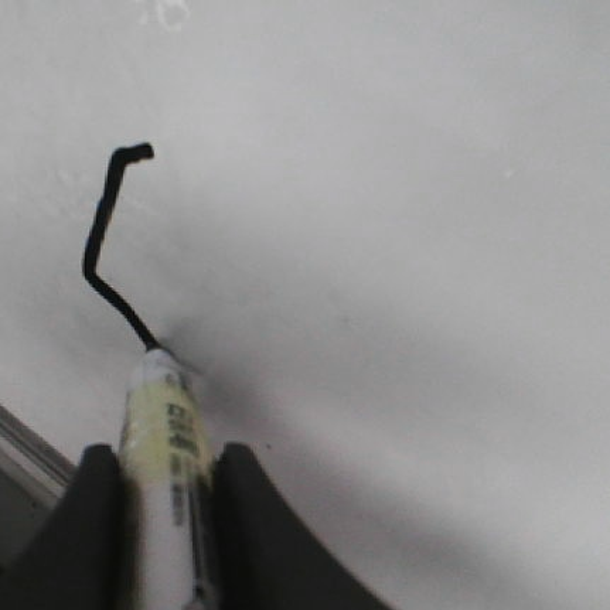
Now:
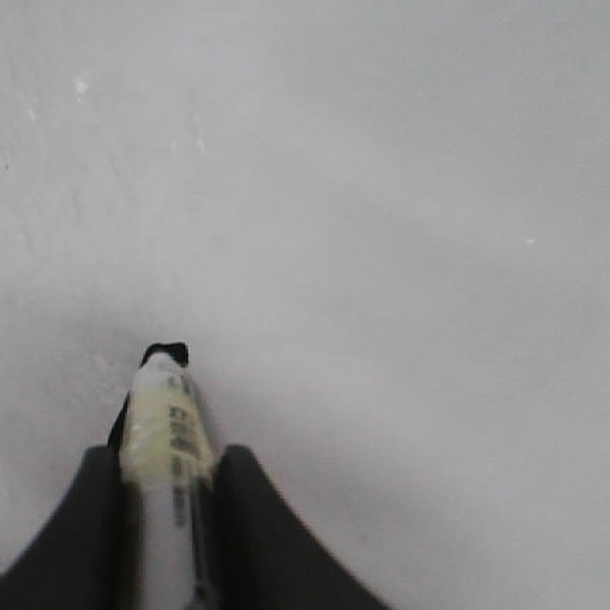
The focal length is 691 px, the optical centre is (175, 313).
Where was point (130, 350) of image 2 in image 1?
[93, 161]
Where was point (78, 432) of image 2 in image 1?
[52, 254]
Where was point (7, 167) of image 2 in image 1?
out of view
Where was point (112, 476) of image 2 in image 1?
on the gripper
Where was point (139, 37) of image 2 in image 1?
out of view
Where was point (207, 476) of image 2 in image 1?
on the gripper
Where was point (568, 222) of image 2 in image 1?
out of view
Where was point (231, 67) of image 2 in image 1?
out of view
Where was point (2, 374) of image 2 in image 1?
out of view
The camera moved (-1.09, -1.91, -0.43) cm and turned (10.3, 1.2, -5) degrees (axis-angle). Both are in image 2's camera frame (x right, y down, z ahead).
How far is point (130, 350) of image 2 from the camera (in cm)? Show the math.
In image 1: (93, 161)
Lens distortion: small
With the camera's turn undone = (93, 161) rotated by (-10.3, -1.2, 5) degrees = (88, 280)
Shift in y = 280 - 350 = -70 px
Pixels from centre = 280 - 313 = -33 px
Depth = (focal length × move down - pixels from centre × move ahead) / shift = (691 × (-1.91) - (-33) × (-0.43)) / (-70) = (-1319.81 - 14.19) / (-70) = -1334 / (-70) = 19.1 cm
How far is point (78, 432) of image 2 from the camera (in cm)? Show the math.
In image 1: (52, 254)
Lens distortion: small
With the camera's turn undone = (52, 254) rotated by (-10.3, -1.2, 5) degrees = (37, 367)
Shift in y = 367 - 432 = -65 px
Pixels from centre = 367 - 313 = 54 px
Depth = (focal length × move down - pixels from centre × move ahead) / shift = (691 × (-1.91) - 54 × (-0.43)) / (-65) = (-1319.81 - (-23.22)) / (-65) = -1296.59 / (-65) = 19.9 cm
